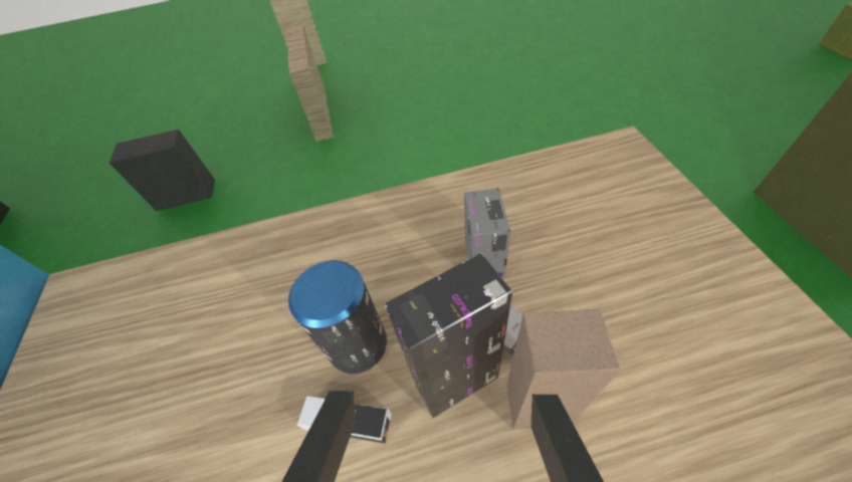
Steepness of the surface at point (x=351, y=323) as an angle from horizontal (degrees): 90
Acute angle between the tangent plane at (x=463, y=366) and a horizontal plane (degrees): 90
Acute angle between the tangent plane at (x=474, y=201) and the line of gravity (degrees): 90
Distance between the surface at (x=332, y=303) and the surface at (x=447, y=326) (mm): 121
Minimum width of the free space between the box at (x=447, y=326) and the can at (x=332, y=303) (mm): 45
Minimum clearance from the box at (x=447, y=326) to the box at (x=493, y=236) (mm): 83
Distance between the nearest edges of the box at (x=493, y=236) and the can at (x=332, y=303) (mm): 118
